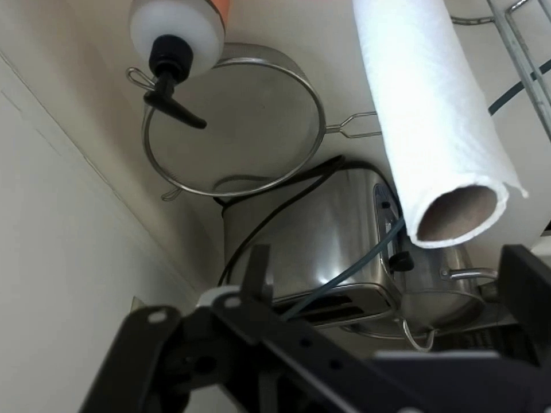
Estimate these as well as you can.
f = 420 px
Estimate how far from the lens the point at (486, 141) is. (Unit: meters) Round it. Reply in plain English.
The depth is 0.19 m.
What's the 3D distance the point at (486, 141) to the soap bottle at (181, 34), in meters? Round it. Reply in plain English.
Looks like 0.21 m.
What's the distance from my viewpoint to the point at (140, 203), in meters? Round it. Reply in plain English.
Maybe 0.53 m.
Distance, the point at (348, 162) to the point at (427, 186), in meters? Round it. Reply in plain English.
I'd say 0.39 m.
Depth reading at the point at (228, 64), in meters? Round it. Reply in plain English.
0.38 m, roughly.
